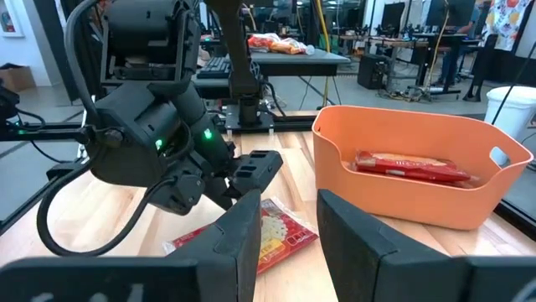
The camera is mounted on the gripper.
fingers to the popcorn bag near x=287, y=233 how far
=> roughly 0.266 m
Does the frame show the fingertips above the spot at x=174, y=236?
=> yes
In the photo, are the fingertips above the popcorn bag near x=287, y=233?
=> yes
